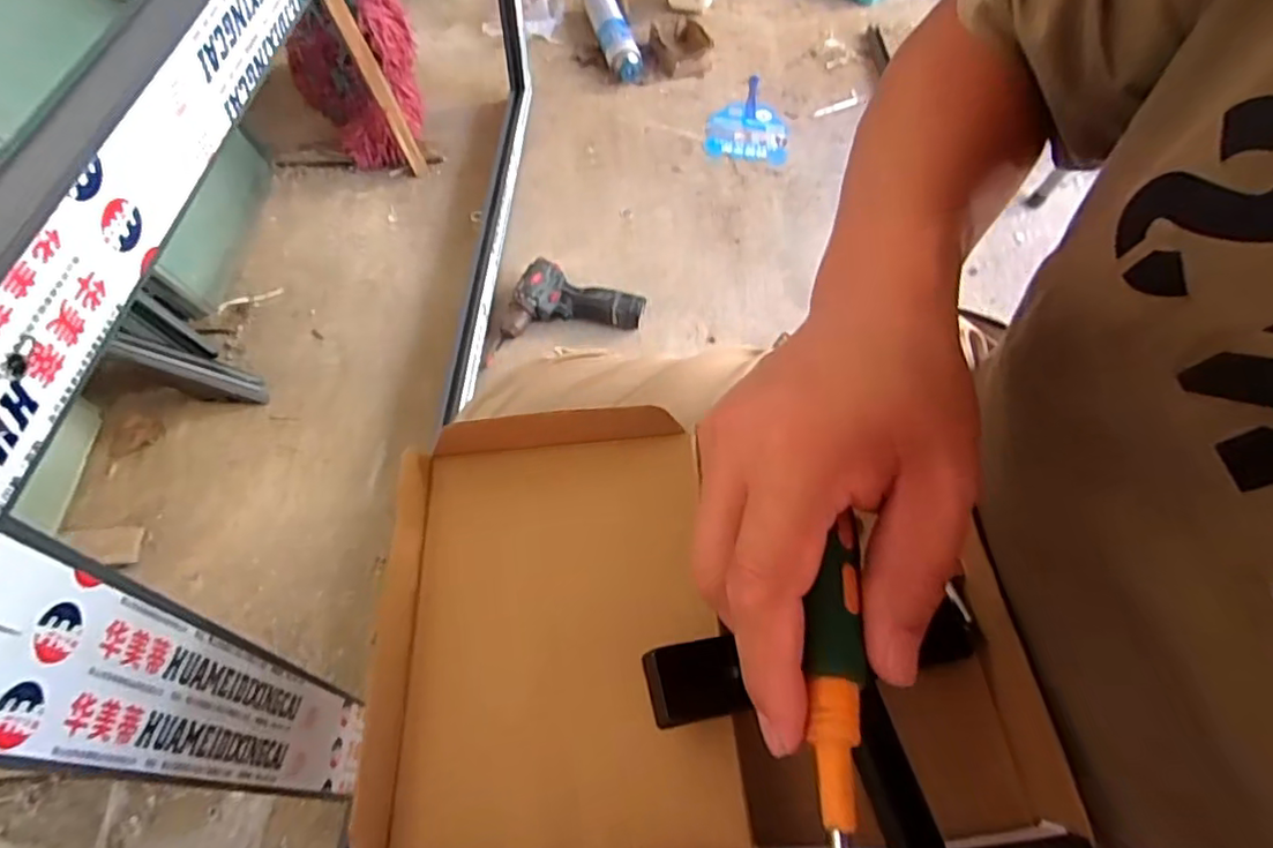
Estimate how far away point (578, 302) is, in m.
1.058
